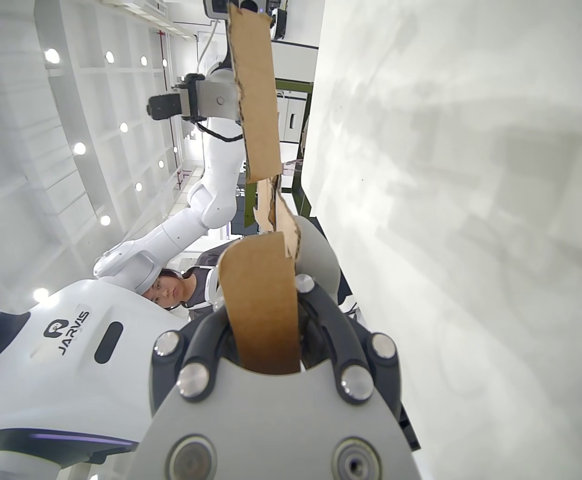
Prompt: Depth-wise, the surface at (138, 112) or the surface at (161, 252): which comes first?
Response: The nearer one is the surface at (161, 252).

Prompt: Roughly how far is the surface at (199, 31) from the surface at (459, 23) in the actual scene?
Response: The distance is about 7.63 meters.

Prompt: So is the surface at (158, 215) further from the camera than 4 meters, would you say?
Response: Yes

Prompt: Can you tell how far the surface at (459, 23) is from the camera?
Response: The camera is 0.16 meters from the surface at (459, 23).

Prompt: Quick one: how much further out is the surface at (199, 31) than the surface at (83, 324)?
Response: The surface at (199, 31) sits 5.07 meters further back.

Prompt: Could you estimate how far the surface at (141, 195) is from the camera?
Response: The depth is 5.77 meters.

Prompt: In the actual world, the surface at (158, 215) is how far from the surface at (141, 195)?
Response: Straight line: 0.72 meters.

